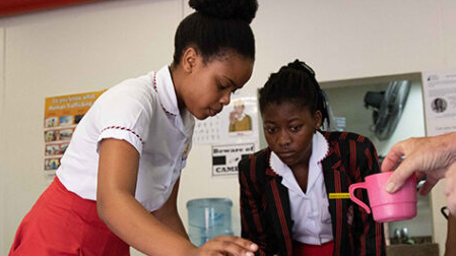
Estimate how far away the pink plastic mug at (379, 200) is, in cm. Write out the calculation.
Edges: (349, 196), (417, 196)
True size ≈ 12.5 cm
Apparent size = 417 − 349 = 68 px
Focal length ≈ 680 px
Depth = focal length × true size / apparent size = 680 × 12.5 / 68 = 125.0 cm
